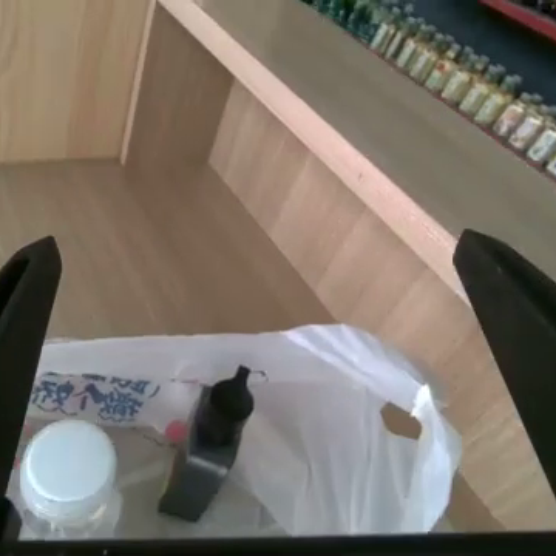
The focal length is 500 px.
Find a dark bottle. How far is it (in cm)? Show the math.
Location: (209, 450)
Edges: (189, 434), (236, 453)
Size in pixels = √((236 − 189)² + (453 − 434)²) = 51 px
True size ≈ 3.4 cm
Distance = focal length × true size / size in pixels = 500 × 3.4 / 51 = 33.3 cm
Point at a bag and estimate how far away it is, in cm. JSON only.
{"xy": [343, 479], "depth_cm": 34.5}
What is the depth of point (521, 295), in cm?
9.5
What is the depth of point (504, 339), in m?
0.101
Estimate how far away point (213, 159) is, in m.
0.761
